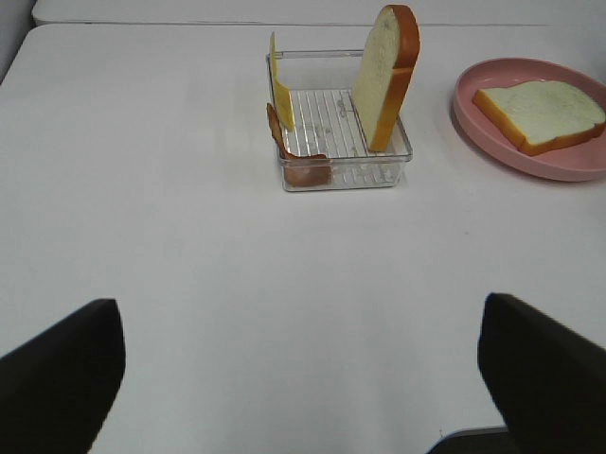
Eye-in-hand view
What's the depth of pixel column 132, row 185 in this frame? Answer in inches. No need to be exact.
Somewhere near 19 in.
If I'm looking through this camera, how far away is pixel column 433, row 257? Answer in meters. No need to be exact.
About 0.44 m.
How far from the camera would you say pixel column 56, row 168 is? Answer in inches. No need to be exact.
Roughly 19 in.
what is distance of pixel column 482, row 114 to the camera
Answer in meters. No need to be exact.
0.58 m, roughly.
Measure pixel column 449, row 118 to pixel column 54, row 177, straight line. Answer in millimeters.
449 mm or so.
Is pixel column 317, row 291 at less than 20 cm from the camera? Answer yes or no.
no
